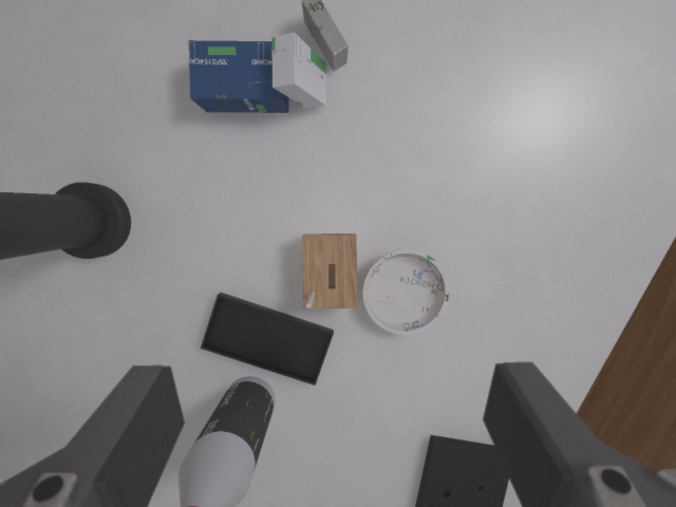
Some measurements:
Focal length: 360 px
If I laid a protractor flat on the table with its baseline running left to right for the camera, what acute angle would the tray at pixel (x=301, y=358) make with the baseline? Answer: approximately 19°
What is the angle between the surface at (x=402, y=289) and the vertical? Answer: approximately 90°
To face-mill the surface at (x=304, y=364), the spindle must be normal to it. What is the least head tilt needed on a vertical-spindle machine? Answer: approximately 0°
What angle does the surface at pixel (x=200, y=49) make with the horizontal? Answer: approximately 0°
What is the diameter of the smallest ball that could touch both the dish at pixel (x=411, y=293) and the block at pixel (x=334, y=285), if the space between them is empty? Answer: approximately 0.8 centimeters
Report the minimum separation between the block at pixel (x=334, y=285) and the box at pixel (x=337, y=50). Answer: approximately 19.1 centimeters
